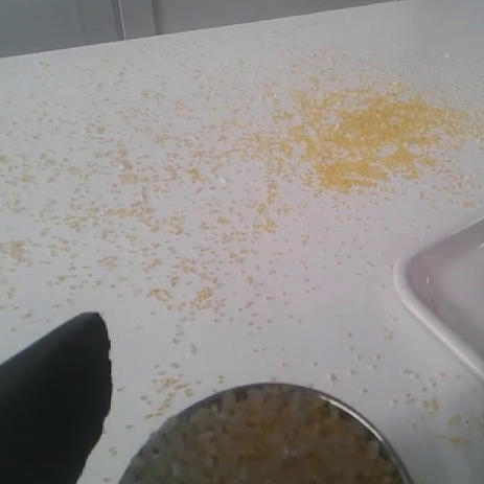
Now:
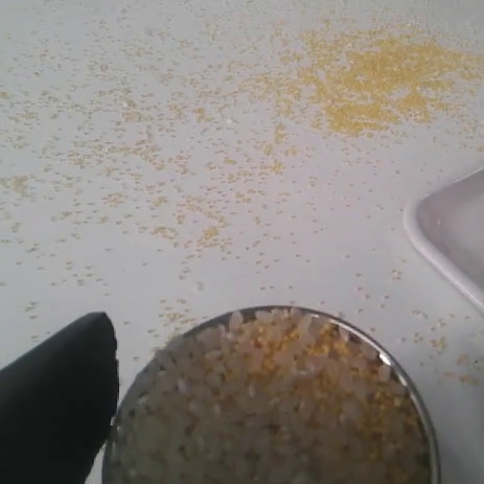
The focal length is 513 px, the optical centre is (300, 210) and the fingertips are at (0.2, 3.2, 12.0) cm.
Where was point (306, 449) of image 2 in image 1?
out of view
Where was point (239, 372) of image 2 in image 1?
[232, 454]
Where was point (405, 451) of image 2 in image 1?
out of view
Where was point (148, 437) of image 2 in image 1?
out of view
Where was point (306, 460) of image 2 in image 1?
out of view
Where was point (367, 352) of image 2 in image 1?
[356, 429]
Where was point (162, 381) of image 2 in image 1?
[156, 464]
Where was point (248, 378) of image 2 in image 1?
[240, 460]
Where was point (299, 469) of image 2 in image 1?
out of view
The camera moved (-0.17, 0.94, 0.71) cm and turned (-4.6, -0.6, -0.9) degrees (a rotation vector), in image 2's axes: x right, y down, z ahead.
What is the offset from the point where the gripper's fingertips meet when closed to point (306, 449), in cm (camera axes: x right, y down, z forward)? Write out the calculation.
In image 1: out of view, so can't triangulate
Depth ≈ 10.3 cm
Right of the camera = (x - centre x) * depth / focal length = (306 - 300) * 10.3 / 513 = 0.1 cm
Down from the camera = (y - centre y) * depth / focal length = (449 - 210) * 10.3 / 513 = 4.8 cm
From the fingertips = (right, down, depth) - fingertips = (0.1, 4.8, 10.3) - (0.2, 3.2, 12.0) = (-0.1, 1.6, -1.7) cm
Between the fingers? yes
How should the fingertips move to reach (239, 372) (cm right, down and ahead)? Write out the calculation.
In image 1: (232, 454)
Lens distortion: small
Without the rotation = (232, 454) rotated by (4.6, 0.6, 0.9) degrees = (236, 404)
Disparity in y = 404 - 372 = 32 px
Pixels from centre = 404 - 210 = 194 px
Depth = (focal length * move down - pixels from centre * move ahead) / disparity = (513 * 0.94 - 194 * 0.71) / 32 = (482.22 - 137.74) / 32 = 344.48 / 32 = 10.8 cm
Right of the camera = (x - centre x) * depth / focal length = (239 - 300) * 10.8 / 513 = -1.3 cm
Down from the camera = (y - centre y) * depth / focal length = (372 - 210) * 10.8 / 513 = 3.4 cm
From the fingertips = (right, down, depth) - fingertips = (-1.3, 3.4, 10.8) - (0.2, 3.2, 12.0) = (-1.5, 0.2, -1.2) cm
Between the fingers? yes
